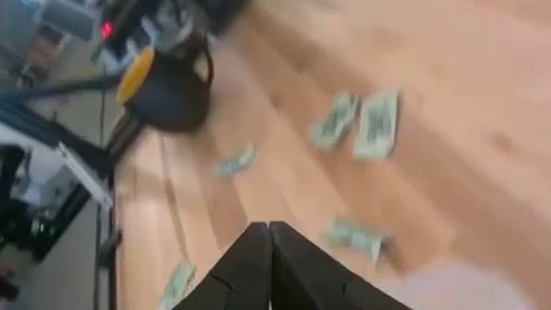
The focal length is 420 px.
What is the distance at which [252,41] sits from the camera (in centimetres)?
59.7

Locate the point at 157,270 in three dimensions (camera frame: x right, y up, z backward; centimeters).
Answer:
(-14.1, -13.9, -48.6)

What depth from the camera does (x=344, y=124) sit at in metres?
0.379

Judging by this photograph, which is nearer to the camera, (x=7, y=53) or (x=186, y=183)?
(x=186, y=183)

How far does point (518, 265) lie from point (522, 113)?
9.6 cm

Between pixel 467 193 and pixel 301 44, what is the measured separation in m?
0.286

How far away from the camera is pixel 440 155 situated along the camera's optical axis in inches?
11.83

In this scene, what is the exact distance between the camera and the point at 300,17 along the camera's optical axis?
1.743 feet

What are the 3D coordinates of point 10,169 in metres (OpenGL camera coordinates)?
(-0.537, -0.028, -0.793)

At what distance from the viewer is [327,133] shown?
39.1 cm

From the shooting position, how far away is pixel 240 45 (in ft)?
2.031

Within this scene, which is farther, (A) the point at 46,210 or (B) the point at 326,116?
(A) the point at 46,210

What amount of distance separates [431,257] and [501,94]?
0.385 feet

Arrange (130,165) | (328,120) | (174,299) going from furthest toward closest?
(130,165)
(174,299)
(328,120)

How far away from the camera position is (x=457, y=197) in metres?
0.278

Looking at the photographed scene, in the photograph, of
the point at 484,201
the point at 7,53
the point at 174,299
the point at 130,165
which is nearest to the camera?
the point at 484,201

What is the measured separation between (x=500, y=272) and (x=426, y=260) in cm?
4.2

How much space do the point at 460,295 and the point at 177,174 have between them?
1.338 ft

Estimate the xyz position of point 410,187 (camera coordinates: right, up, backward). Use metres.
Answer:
(0.093, -0.023, -0.305)

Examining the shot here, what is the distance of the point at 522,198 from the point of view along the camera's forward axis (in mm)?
251

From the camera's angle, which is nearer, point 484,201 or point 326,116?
point 484,201

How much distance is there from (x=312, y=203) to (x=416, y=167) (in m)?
0.093

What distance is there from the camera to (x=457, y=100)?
0.313m
